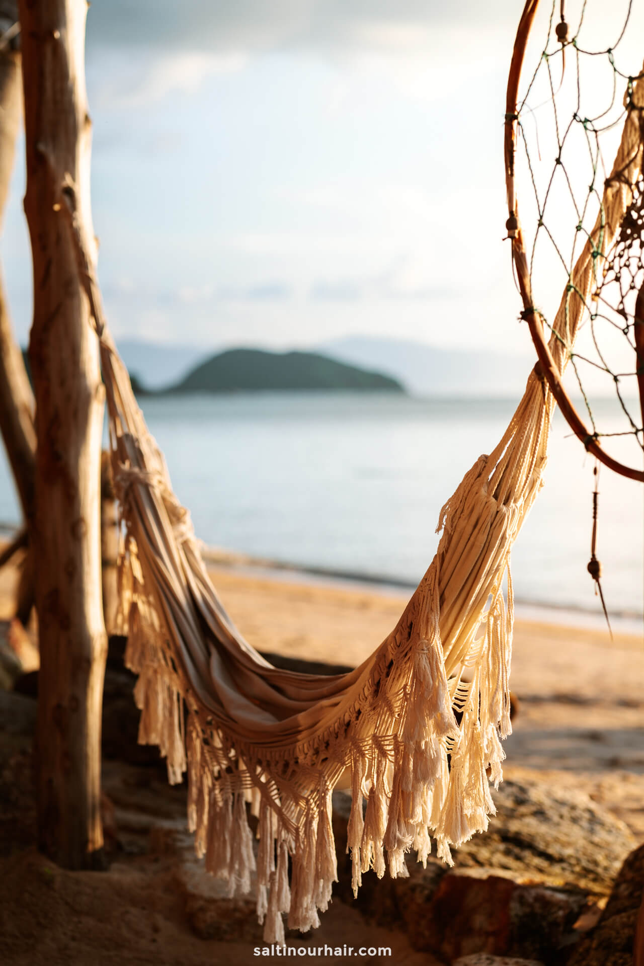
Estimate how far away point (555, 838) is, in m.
1.609
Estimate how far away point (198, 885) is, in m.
1.504
